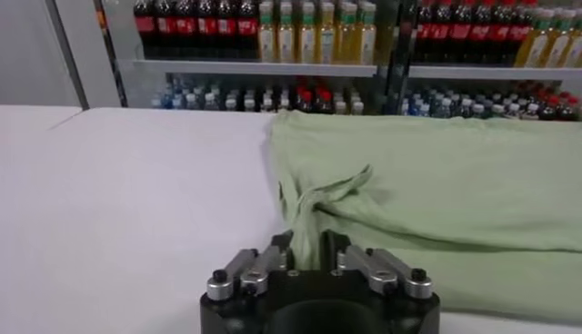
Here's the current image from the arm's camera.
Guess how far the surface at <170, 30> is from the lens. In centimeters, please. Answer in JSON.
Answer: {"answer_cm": 107.5}
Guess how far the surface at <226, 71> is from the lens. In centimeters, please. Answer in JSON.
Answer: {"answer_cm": 113.1}
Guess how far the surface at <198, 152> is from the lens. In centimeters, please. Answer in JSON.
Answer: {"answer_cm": 34.1}
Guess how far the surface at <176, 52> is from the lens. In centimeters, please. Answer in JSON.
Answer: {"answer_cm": 111.9}
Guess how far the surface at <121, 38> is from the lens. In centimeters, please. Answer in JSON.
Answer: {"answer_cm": 105.0}
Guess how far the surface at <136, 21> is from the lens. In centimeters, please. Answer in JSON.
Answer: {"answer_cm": 106.3}
